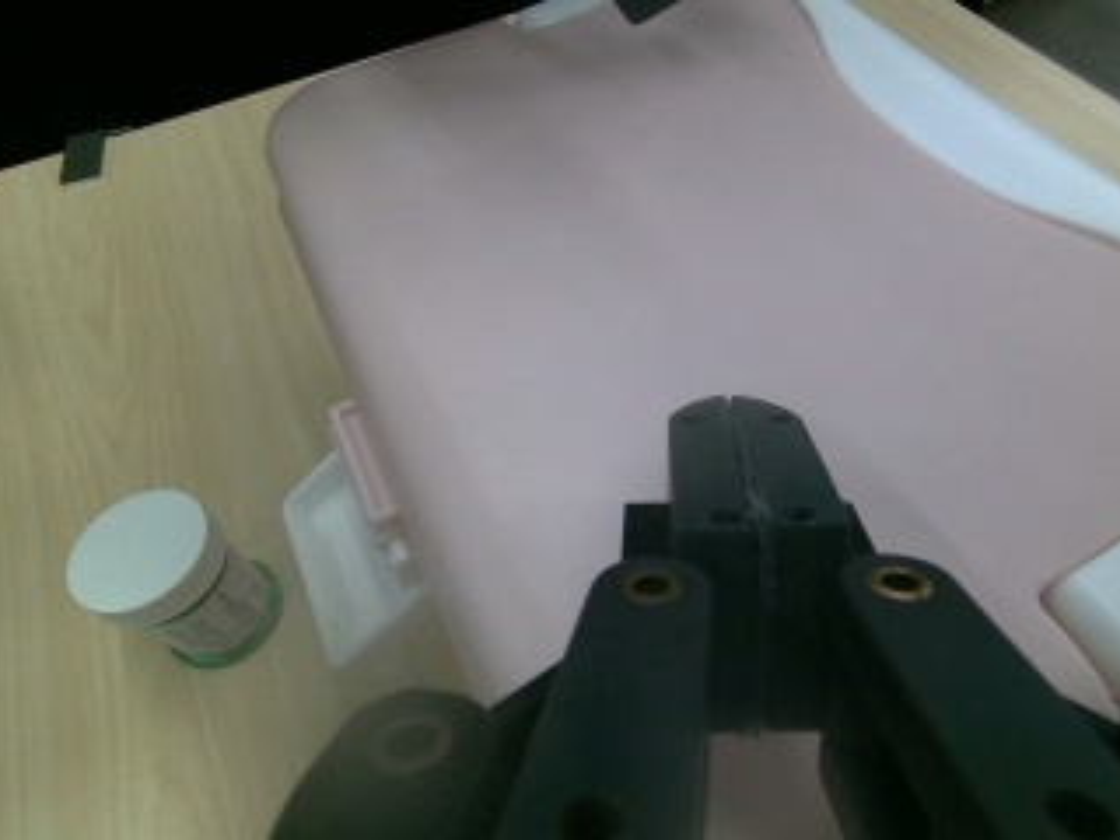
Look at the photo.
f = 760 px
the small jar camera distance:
219 mm
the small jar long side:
63 mm
